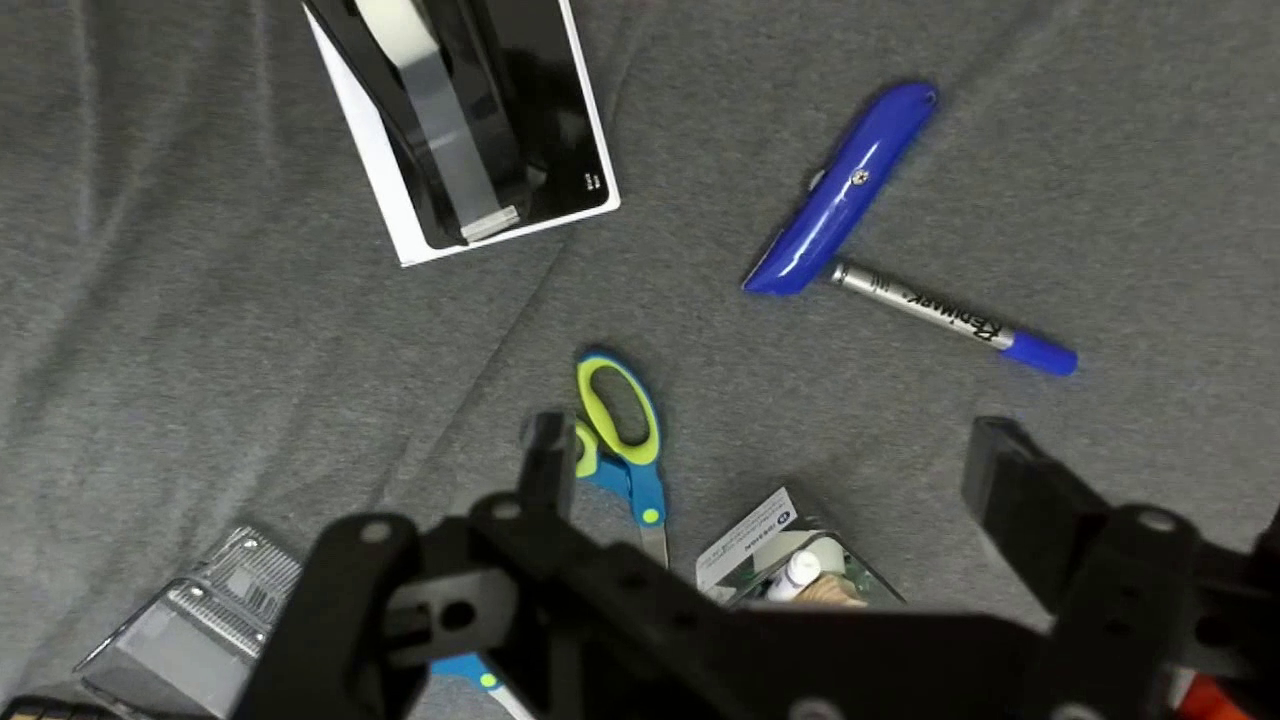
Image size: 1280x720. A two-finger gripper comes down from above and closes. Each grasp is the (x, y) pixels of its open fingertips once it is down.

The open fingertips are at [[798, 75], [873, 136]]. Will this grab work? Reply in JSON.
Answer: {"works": false, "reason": "finger_hits_object"}

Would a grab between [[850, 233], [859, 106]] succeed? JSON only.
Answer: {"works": false, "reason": "finger_hits_object"}

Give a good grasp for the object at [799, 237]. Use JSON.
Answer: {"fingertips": [[800, 168], [875, 220]]}

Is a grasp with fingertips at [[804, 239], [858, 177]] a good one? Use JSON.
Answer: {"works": false, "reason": "misses"}

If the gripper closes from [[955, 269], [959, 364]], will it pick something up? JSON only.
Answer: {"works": true}

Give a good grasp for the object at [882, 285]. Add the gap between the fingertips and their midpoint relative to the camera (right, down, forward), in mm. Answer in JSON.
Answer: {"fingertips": [[931, 339], [960, 286]], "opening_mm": 35, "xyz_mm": [182, -31, 437]}

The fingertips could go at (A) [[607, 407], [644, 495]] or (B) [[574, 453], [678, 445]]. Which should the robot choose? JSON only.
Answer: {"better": "B", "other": "too_narrow"}

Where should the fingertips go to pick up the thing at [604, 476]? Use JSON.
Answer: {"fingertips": [[573, 460], [679, 446]]}

